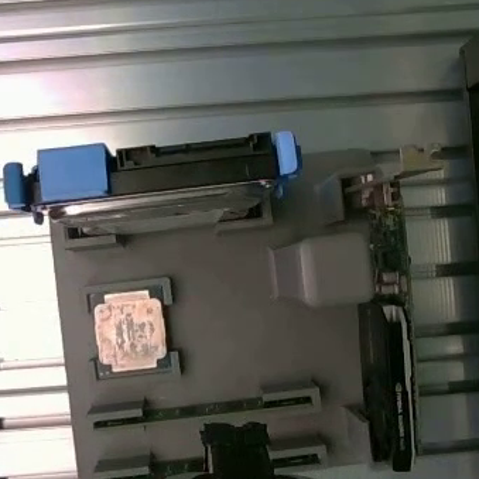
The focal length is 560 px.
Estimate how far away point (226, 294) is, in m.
0.364
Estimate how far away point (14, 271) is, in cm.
37.1
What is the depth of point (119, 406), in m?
0.349
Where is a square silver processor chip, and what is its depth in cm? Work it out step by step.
Pixel: (130, 327)
Opposite edges: (126, 293), (133, 369)
Span in pixels = √((133 − 126)² + (369 − 293)²) = 76 px
Physical span ≈ 4.8 cm
Distance from the camera = focal length × physical span / span in pixels = 560 × 4.8 / 76 = 35.4 cm
